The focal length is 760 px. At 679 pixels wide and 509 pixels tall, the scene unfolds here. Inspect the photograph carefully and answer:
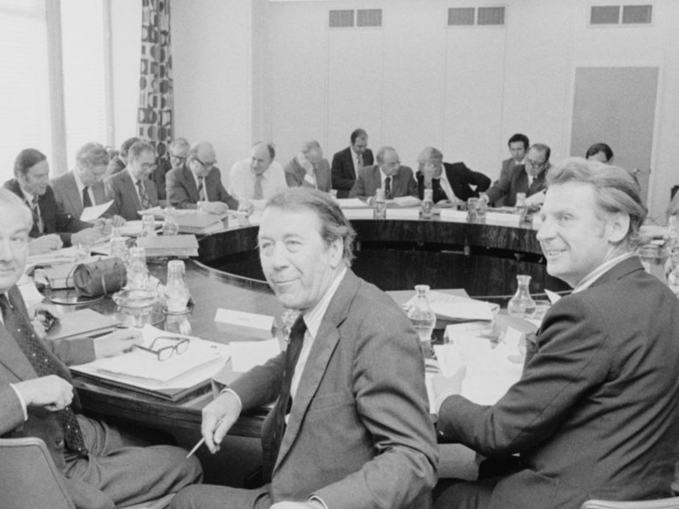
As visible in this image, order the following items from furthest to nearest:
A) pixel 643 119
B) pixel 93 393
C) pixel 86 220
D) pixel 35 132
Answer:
pixel 643 119, pixel 35 132, pixel 86 220, pixel 93 393

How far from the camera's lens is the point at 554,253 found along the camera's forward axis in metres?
1.93

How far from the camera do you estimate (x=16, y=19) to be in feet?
23.9

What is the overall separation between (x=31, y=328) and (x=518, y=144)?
20.8 feet

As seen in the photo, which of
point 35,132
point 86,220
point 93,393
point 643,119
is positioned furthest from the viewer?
point 643,119

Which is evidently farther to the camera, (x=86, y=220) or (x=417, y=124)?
(x=417, y=124)

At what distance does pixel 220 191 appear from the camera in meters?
6.64

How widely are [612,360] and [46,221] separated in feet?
13.0

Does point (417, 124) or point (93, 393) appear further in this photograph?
point (417, 124)

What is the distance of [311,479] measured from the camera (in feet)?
5.24

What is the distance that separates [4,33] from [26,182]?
342 cm

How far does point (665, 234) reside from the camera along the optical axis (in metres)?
4.57

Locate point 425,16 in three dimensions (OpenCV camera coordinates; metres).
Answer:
(1.03, -2.85, 9.35)

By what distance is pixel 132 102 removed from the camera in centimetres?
870

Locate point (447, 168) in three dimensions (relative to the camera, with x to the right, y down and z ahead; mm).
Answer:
(1143, -912, 8199)

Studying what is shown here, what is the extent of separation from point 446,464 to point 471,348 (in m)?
0.66

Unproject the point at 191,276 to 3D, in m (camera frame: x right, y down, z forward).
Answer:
(-0.71, 0.11, 3.62)

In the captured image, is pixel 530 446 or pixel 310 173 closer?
pixel 530 446

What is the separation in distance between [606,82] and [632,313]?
8.20 meters

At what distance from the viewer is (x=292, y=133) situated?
385 inches

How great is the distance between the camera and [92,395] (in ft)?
6.86

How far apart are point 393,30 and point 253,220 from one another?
4.93m

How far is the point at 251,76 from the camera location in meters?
8.50
